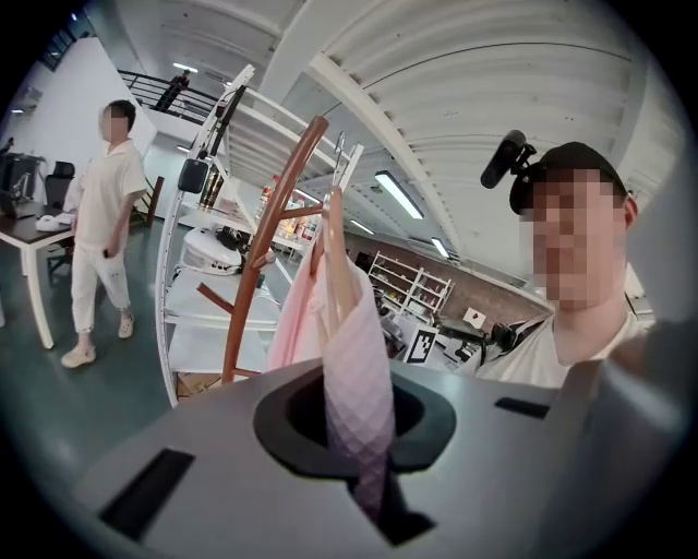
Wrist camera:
farther object (the spot at pixel (x=433, y=199) | the spot at pixel (x=229, y=149)) ... the spot at pixel (x=433, y=199)
3D dist the rack pole at (x=267, y=241) to the spot at pixel (x=460, y=244) ... 15 feet
measured distance the spot at pixel (x=247, y=295) to the spot at pixel (x=196, y=240) ... 3 feet
